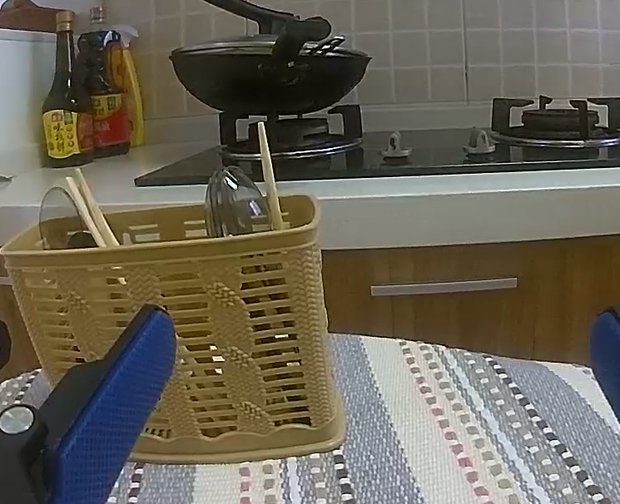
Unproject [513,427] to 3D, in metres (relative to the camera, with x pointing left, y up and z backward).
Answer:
(-0.120, -0.113, -0.287)

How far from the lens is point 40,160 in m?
0.849

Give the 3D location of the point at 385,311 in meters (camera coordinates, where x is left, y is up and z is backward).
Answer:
(-0.074, -0.060, -0.503)

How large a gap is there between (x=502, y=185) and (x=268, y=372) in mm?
304

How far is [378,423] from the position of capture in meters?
0.317

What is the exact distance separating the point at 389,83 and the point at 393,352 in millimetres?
726

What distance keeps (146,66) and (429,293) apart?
0.867 meters

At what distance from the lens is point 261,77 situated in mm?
637

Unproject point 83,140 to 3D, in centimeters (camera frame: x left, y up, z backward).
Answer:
(40.7, 18.0, -83.2)

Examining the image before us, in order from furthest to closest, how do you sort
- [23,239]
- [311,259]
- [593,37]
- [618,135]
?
[593,37] → [618,135] → [23,239] → [311,259]

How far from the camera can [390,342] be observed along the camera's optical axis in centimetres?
40.9

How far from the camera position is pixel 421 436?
298 millimetres

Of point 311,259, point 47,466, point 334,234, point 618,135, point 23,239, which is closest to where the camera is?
point 47,466

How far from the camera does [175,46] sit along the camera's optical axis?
3.369ft

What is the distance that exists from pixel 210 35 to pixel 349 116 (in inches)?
17.92

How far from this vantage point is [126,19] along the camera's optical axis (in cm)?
102.4

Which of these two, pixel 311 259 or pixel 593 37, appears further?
pixel 593 37

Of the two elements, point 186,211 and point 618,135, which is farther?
point 618,135

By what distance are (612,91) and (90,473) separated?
112.8cm

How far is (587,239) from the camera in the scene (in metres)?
0.450

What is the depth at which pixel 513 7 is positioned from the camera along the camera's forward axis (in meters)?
0.888

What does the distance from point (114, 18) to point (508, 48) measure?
876mm

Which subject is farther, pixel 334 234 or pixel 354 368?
pixel 334 234
